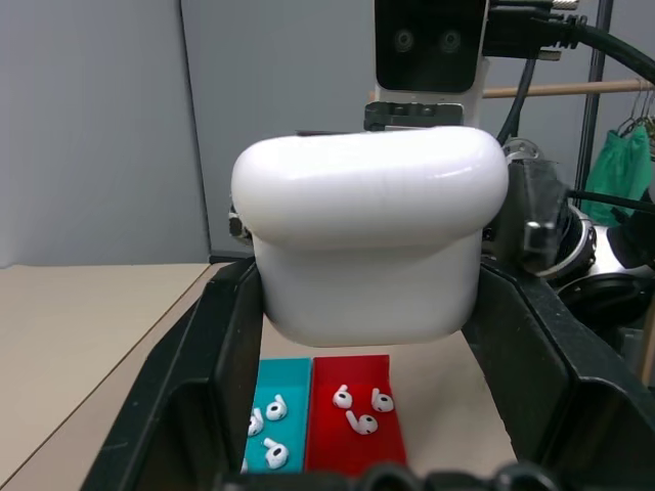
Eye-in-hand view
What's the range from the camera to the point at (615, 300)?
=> 28 cm.
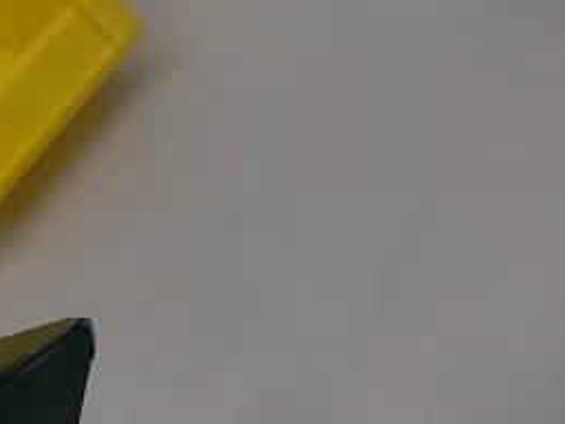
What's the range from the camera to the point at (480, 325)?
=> 24 cm.
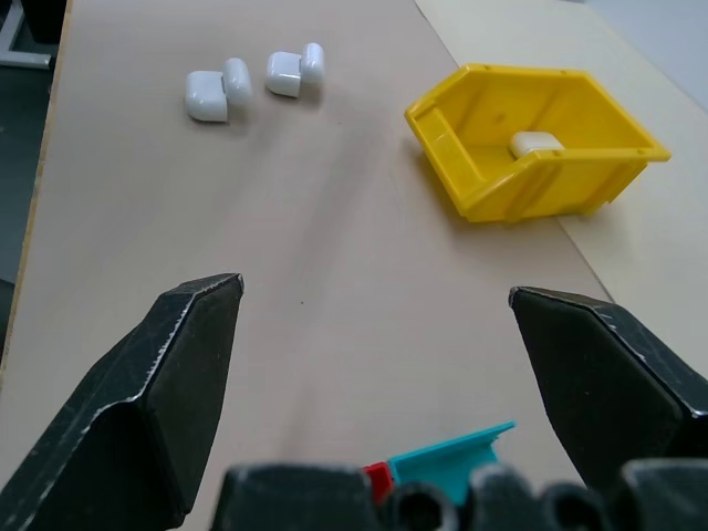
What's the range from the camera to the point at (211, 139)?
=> 32 cm.
